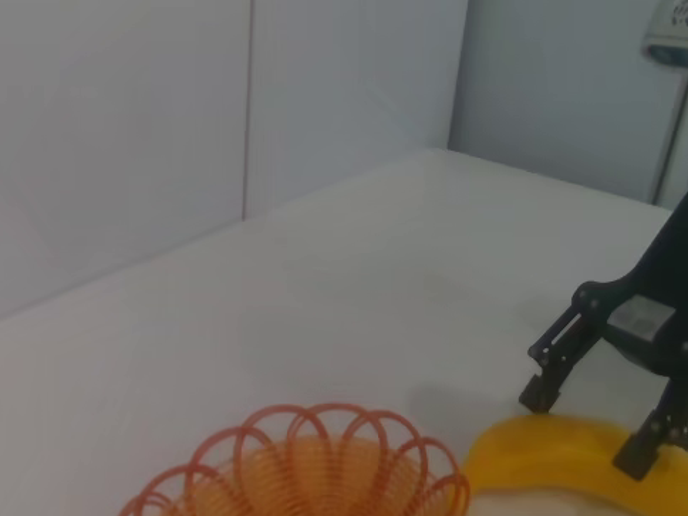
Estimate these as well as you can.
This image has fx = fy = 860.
Input: What's the z-distance of the spot at (113, 122) from the camera?
(a) 122.9 centimetres
(b) 254.4 centimetres
(c) 59.4 centimetres
Output: c
Input: Find the depth of the spot at (292, 385).
(a) 30.6 centimetres
(b) 53.8 centimetres
(c) 94.4 centimetres
Output: b
Input: Tell me the distance from the viewpoint to the spot at (624, 435).
(a) 227.6 centimetres
(b) 135.1 centimetres
(c) 80.2 centimetres
(d) 47.6 centimetres
Output: d
Input: Depth reading at the spot at (660, 351)?
(a) 42.7 centimetres
(b) 21.9 centimetres
Output: a
Input: depth from camera for the spot at (130, 233)
(a) 125.2 centimetres
(b) 64.5 centimetres
Output: b
Input: How much is the distance from the spot at (624, 435) to the spot at (660, 351)?
(a) 7.1 centimetres
(b) 14.2 centimetres
Output: a
